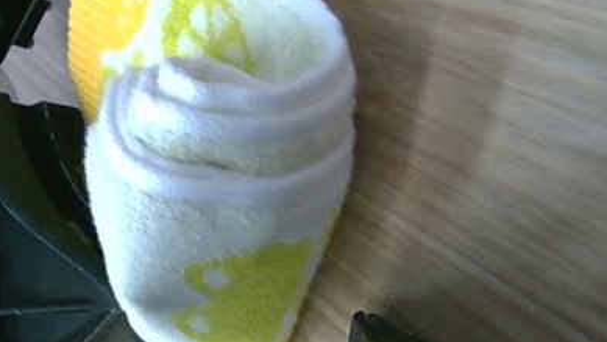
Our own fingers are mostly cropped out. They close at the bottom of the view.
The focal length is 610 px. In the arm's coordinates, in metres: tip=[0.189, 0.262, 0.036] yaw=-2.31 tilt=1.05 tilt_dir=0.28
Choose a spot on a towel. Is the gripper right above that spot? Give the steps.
Towel: at (212, 69)
Spot straight below the gripper: (259, 323)
Gap right in the picture ≈ -0.001 m
Gap up in the picture ≈ 0.062 m
Picture right, in the arm's axes = (cos(yaw), sin(yaw)) = (cos(-2.31), sin(-2.31)) = (-0.674, -0.739)
Picture up, in the arm's axes = (-sin(yaw), cos(yaw)) = (0.739, -0.674)
Move = gap right × picture right + gap up × picture up = -0.001 × (-0.674, -0.739) + 0.062 × (0.739, -0.674) = (0.046, -0.041) m
Target = tip + move = (0.189, 0.262) + (0.046, -0.041) = (0.235, 0.221) m
Length of the move = √(0.046² + (-0.041)²) = 0.062 m
Lined up (within 0.02 m)? 0.062 ≥ 0.02, so no
